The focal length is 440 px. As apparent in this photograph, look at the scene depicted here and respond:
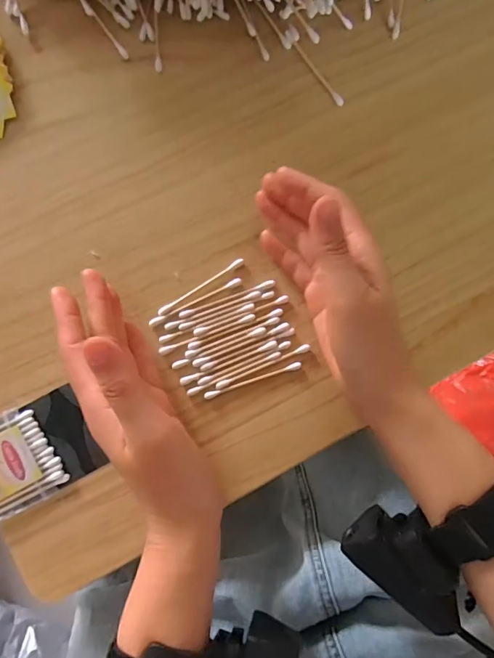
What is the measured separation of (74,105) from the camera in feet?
1.082

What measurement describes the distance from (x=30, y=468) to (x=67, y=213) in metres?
0.181

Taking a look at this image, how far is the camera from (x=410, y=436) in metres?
0.248

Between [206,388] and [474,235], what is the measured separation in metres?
0.233

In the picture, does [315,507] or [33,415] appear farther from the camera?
[315,507]

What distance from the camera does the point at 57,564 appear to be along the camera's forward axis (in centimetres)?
29.9

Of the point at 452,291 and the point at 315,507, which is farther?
the point at 315,507

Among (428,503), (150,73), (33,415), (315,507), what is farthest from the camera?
(315,507)

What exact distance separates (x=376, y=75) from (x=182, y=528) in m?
0.346

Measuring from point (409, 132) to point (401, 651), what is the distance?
36.4 cm

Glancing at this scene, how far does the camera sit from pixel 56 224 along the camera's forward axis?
1.053 ft

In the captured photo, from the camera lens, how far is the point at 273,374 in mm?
316

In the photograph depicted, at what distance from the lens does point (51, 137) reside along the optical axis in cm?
32.8

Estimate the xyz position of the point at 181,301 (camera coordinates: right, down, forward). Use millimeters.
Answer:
(-46, -19, 315)

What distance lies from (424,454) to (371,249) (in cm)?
11.9

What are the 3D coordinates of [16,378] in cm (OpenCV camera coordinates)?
(-16.3, 3.5, 31.1)

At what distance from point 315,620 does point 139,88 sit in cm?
40.2

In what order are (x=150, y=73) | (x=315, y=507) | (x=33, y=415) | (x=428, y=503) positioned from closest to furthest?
1. (x=428, y=503)
2. (x=33, y=415)
3. (x=150, y=73)
4. (x=315, y=507)

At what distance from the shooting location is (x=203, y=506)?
232 mm

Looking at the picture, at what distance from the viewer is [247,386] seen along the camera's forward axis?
1.031 ft

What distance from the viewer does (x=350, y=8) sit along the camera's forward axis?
1.114 feet

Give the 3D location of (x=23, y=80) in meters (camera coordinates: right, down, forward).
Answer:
(-0.164, -0.183, 0.325)
